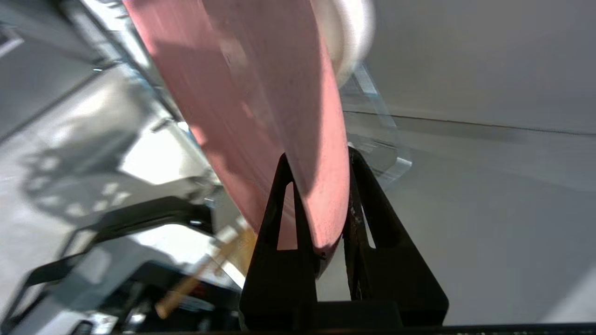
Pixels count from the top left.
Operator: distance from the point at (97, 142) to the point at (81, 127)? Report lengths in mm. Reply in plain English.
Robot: As the crow flies, the point at (97, 142) to the point at (81, 127) is 49 millimeters.
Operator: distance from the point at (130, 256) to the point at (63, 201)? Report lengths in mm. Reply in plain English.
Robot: As the crow flies, the point at (130, 256) to the point at (63, 201) is 321 millimeters.
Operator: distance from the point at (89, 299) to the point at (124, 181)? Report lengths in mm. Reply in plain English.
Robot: As the crow flies, the point at (89, 299) to the point at (124, 181) is 310 millimeters.
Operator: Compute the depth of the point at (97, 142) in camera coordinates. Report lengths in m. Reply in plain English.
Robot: The z-distance from the camera to the point at (97, 142) is 0.768 meters.
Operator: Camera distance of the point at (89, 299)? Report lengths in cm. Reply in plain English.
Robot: The point at (89, 299) is at a depth of 59.5 centimeters.
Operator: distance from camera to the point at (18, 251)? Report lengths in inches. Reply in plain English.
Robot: The depth of the point at (18, 251) is 29.6 inches.
